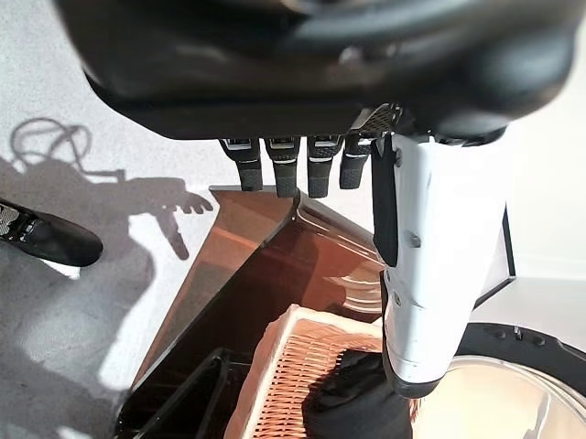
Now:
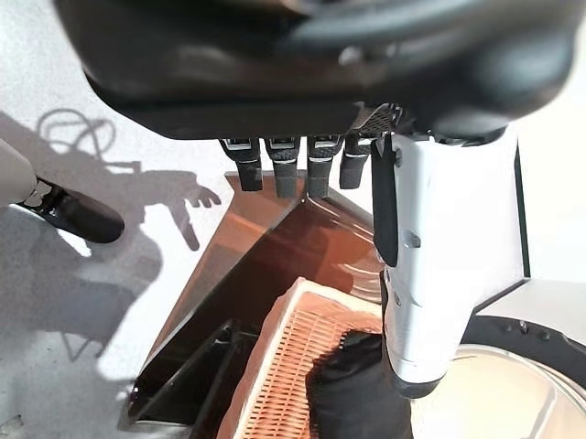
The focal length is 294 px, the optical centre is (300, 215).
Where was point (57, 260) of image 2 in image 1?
[29, 288]
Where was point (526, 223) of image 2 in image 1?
[508, 224]
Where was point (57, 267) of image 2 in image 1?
[29, 296]
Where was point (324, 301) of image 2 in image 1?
[319, 325]
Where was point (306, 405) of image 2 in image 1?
[303, 434]
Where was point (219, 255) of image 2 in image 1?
[206, 273]
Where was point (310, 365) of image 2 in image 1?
[306, 391]
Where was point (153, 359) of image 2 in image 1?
[137, 389]
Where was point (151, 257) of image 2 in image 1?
[133, 278]
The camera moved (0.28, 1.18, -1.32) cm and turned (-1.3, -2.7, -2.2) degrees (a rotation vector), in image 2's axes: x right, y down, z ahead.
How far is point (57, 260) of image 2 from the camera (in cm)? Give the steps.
Match in image 1: (29, 288)
Lens distortion: small
Without the rotation = (29, 288) rotated by (1.3, 2.7, 2.2) degrees = (52, 268)
Disparity in y = 268 - 260 = 8 px, too small to triangulate
Estimated depth ~ 47.1 cm
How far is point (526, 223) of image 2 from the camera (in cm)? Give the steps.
Match in image 1: (508, 224)
Lens distortion: small
Without the rotation = (508, 224) rotated by (1.3, 2.7, 2.2) degrees = (529, 226)
Disparity in x = 529 - 526 = 3 px, too small to triangulate
Estimated depth ~ 142.9 cm
